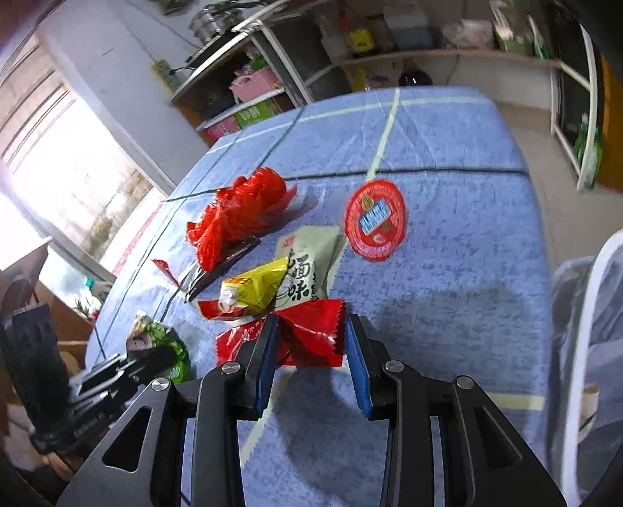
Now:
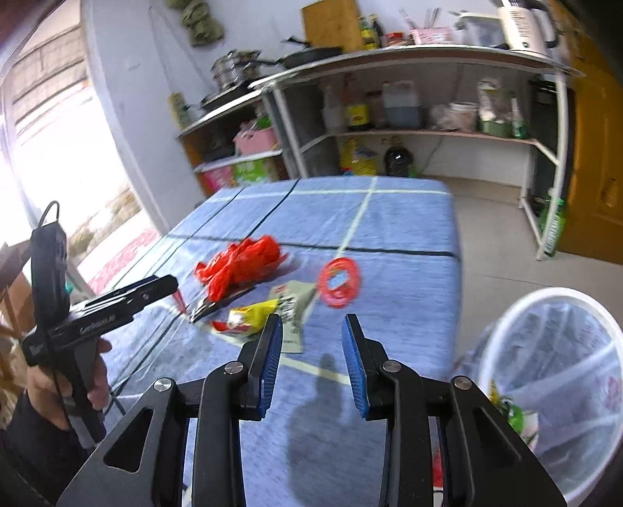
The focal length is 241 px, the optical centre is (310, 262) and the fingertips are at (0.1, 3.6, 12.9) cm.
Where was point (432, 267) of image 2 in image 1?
[504, 190]
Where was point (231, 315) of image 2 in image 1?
[222, 291]
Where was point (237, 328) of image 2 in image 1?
[229, 314]
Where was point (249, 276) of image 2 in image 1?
[247, 228]
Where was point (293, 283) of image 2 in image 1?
[306, 230]
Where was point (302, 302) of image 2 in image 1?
[323, 261]
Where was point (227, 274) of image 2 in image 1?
[218, 231]
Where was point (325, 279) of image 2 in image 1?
[354, 217]
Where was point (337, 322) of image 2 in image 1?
[377, 285]
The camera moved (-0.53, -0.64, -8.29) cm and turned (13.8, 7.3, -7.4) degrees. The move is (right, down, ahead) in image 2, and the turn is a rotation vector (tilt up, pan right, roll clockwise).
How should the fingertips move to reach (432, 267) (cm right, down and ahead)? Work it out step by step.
In image 1: (504, 190)
Lens distortion: too large to triangulate
Depth by eye: about 22.9 cm
Right of the camera: about 12.9 cm
Down from the camera: about 0.6 cm
Offset = (right, down, depth) - fingertips = (12.9, 0.6, 22.9) - (0.1, 3.6, 12.9) = (12.8, -3.0, 10.0) cm
Between the fingers? no
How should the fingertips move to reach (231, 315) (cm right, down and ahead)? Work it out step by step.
In image 1: (222, 291)
Lens distortion: small
Without the rotation = (222, 291) rotated by (-13.8, -7.3, 7.4) degrees = (171, 341)
Parallax in x = 171 - 231 = -60 px
Pixels from centre = 171 - 310 = -139 px
Depth = (focal length * move right - pixels from centre * move ahead) / parallax = (241 * (-0.53) - (-139) * (-8.29)) / (-60) = (-127.73 - 1152.31) / (-60) = -1280.04 / (-60) = 21.3 cm
Right of the camera: about -7.4 cm
Down from the camera: about 5.0 cm
Offset = (right, down, depth) - fingertips = (-7.4, 5.0, 21.3) - (0.1, 3.6, 12.9) = (-7.5, 1.4, 8.4) cm
Between the fingers? no
